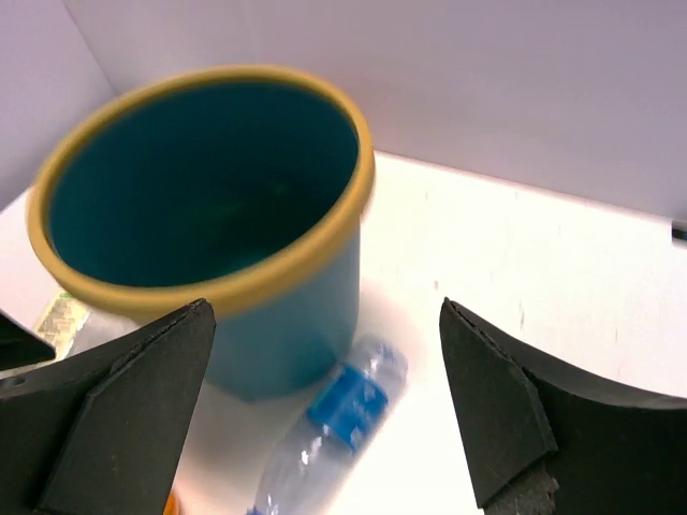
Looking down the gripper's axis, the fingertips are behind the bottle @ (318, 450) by 0.044 meters.
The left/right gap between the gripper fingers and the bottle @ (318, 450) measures 0.021 meters left.
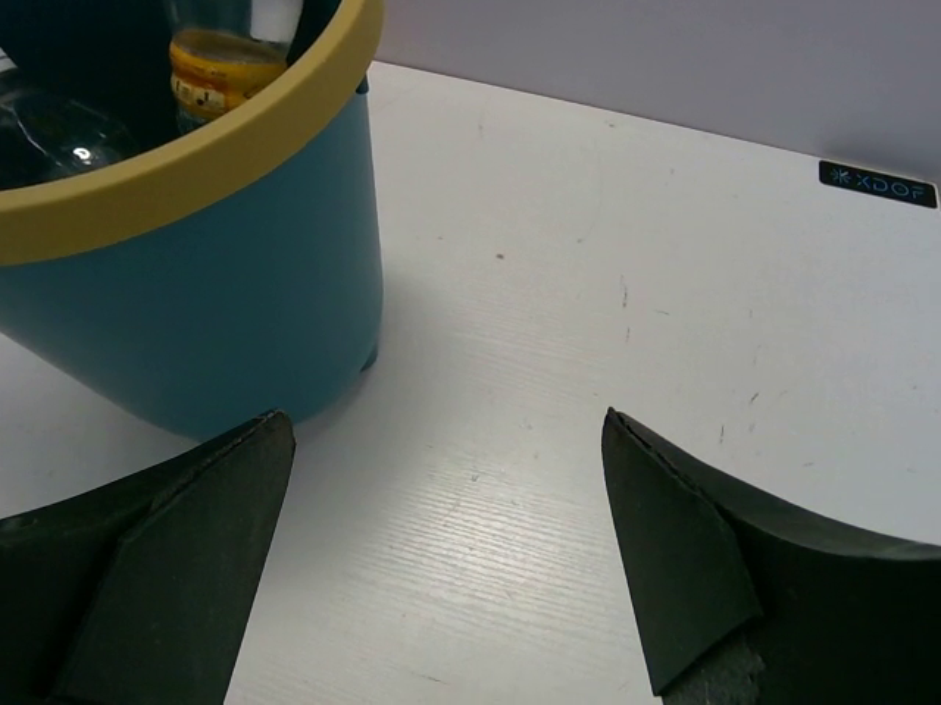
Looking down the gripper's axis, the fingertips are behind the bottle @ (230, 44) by 0.229 meters.
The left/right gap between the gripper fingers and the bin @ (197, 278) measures 0.102 meters left.
